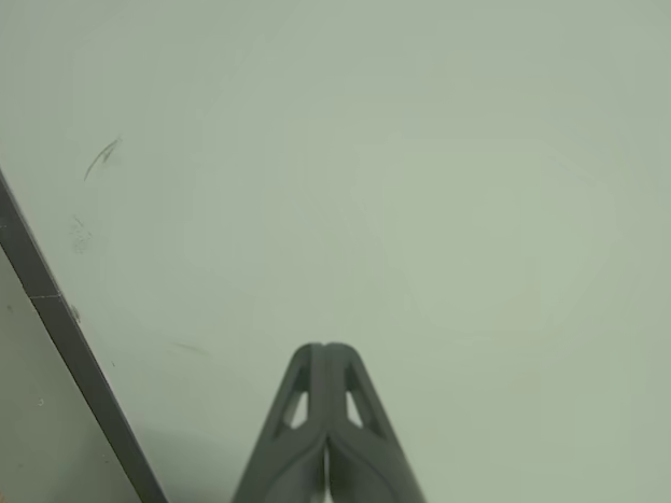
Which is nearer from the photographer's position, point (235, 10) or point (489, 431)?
point (235, 10)

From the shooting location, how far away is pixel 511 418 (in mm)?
633

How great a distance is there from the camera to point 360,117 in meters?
0.501

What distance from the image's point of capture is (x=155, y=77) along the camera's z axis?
0.505 metres

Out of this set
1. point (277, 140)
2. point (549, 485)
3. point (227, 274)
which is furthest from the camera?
point (549, 485)

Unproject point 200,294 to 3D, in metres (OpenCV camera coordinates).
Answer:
(-0.154, 0.050, 0.607)

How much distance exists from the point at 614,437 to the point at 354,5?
1.886 ft

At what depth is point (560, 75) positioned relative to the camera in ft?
1.526

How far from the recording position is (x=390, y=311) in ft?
1.924

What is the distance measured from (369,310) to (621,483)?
0.425 m

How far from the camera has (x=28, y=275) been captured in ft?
2.031

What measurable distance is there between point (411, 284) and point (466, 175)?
13.0 centimetres

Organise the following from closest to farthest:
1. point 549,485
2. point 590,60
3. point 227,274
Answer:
point 590,60 → point 227,274 → point 549,485

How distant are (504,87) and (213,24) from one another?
25.9 cm

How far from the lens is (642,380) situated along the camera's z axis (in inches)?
22.99

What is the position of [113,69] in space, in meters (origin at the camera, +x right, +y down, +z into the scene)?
(-0.204, -0.168, 0.507)

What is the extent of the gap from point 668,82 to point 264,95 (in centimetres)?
34.9

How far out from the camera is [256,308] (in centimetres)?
60.6

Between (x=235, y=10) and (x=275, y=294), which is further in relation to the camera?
(x=275, y=294)

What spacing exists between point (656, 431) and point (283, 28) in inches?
24.35

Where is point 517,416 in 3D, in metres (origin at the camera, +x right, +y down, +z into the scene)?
(0.231, 0.206, 0.632)

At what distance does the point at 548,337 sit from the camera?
0.577 metres

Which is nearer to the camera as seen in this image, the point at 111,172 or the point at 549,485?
the point at 111,172
